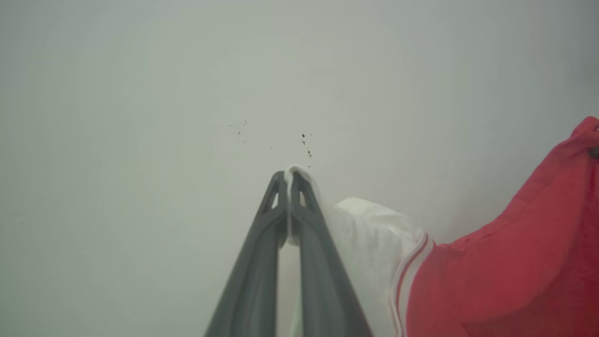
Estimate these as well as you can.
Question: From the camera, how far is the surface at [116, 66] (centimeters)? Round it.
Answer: approximately 36 centimeters

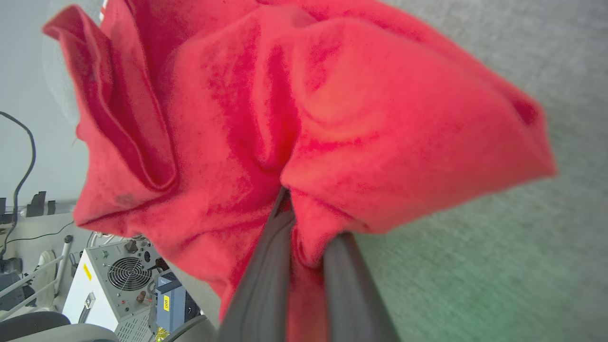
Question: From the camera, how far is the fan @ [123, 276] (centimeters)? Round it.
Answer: approximately 68 centimeters

